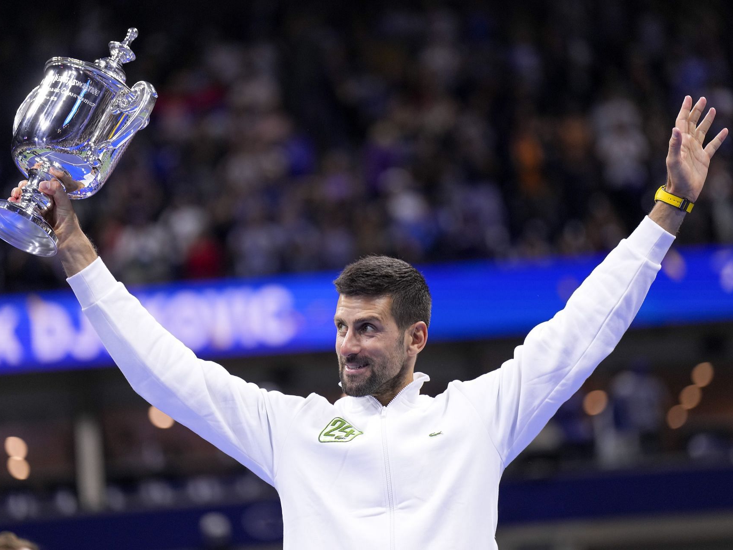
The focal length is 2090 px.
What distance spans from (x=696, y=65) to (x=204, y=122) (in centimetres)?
590

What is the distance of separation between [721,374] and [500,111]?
4.32 metres

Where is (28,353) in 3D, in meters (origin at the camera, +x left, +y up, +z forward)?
(3.37, -0.78, 20.80)

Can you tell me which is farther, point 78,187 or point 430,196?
point 430,196

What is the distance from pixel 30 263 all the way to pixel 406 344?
623 inches

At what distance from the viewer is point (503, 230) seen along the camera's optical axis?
2188 cm

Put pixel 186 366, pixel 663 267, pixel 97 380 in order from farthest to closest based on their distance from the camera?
pixel 97 380 → pixel 663 267 → pixel 186 366

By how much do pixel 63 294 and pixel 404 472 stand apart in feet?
52.2

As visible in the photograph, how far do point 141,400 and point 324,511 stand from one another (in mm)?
18590

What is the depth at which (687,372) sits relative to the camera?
22.6m

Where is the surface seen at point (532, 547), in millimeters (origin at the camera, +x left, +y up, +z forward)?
(-1446, -2367, 18141)

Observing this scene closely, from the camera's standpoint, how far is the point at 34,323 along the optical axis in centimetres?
2076

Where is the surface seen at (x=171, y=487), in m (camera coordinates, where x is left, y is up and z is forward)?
(1.98, -2.15, 21.14)

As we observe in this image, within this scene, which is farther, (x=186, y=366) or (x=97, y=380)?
(x=97, y=380)

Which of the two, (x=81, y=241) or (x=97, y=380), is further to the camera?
(x=97, y=380)

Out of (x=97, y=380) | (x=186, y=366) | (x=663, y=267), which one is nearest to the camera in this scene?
(x=186, y=366)

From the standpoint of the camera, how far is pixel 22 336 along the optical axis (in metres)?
20.8

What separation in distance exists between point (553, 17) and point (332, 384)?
24.0 ft

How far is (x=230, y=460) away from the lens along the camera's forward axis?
22.1m

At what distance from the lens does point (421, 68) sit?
2606 cm

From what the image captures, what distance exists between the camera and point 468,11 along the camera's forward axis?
93.3 feet

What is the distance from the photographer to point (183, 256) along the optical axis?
21499 millimetres

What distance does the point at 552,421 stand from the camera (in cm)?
2053
